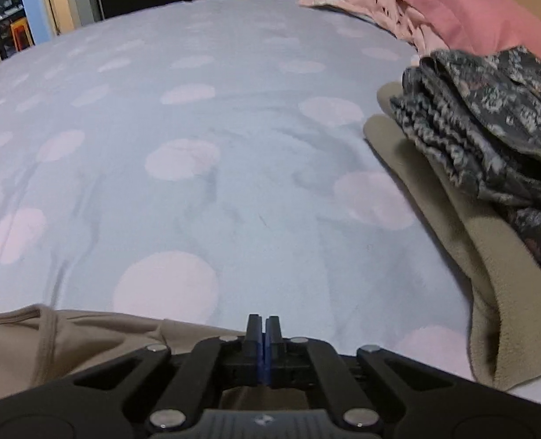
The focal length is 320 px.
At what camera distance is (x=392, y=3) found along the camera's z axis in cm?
64.7

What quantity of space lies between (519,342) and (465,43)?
520 millimetres

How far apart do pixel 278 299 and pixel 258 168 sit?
132 mm

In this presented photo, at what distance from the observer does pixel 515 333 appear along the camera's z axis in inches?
5.11

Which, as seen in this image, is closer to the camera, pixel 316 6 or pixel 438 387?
pixel 438 387

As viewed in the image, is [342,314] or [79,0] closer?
[342,314]

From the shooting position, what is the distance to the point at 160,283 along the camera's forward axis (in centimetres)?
21.2

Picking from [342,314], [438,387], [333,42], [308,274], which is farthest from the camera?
[333,42]

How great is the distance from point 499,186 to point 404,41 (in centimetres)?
62.2

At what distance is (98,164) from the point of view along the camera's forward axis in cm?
31.1

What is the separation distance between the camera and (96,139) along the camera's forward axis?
0.348 metres

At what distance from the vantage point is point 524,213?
0.155 m

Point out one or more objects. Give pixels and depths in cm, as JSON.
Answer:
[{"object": "folded floral garment", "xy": [513, 155], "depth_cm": 17.0}]

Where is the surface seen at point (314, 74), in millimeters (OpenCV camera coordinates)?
(65, -214, 450)

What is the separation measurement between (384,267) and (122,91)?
44.5 cm

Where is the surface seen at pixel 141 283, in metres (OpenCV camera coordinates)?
(-0.088, 0.043, 0.212)

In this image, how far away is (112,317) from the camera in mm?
165

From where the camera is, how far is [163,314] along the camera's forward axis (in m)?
0.196
